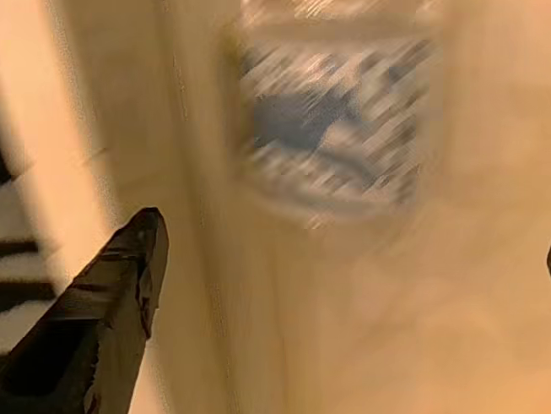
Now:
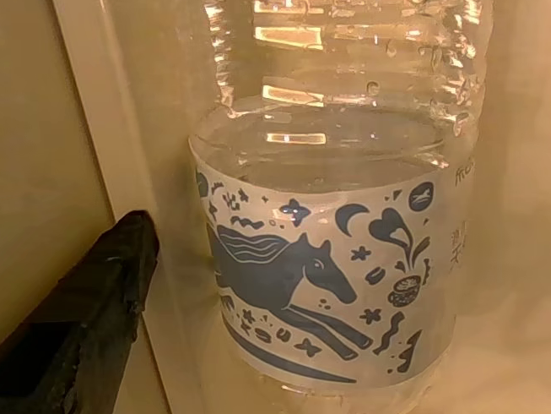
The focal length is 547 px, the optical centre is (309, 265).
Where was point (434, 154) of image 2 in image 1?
[423, 25]
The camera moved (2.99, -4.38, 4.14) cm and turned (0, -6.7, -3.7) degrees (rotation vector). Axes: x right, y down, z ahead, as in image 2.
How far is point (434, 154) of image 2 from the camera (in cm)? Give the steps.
Same point in image 1: (423, 25)
Lens distortion: small
With the camera's turn undone = (423, 25) rotated by (0, 6.7, 3.7) degrees = (508, 27)
Shift in y = 27 - 154 = -127 px
Pixels from centre = 27 - 265 = -238 px
Depth = (focal length * move down - pixels from centre * move ahead) / shift = (547 * (-4.38) - (-238) * 4.14) / (-127) = (-2395.86 - (-985.32)) / (-127) = -1410.54 / (-127) = 11.1 cm
